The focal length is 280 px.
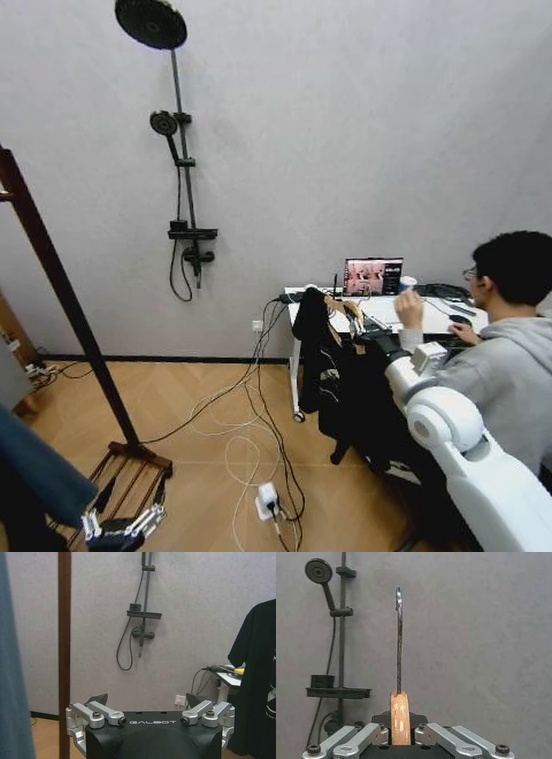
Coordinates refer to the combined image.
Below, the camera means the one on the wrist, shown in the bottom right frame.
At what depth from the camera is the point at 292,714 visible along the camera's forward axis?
136.5 cm

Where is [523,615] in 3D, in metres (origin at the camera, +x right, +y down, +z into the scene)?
(0.422, -0.155, 1.140)

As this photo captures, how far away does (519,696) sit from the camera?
1.130 m

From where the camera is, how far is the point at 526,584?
1142mm

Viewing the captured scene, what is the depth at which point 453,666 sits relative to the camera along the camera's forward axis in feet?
3.911

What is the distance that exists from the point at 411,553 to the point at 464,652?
1.641ft

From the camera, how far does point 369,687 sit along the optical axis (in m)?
1.275

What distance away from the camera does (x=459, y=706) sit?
117.9 cm

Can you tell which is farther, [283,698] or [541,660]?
[283,698]

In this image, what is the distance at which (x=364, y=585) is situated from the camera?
1.306 metres

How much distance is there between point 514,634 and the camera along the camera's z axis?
3.754 feet

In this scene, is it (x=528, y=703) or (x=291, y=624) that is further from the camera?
(x=291, y=624)

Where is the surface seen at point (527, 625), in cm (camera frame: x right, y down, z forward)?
(43.7, -11.5, 113.5)

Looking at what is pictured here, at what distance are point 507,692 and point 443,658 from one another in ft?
0.915

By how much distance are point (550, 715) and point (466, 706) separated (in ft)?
0.998

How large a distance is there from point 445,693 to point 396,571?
58.5 centimetres
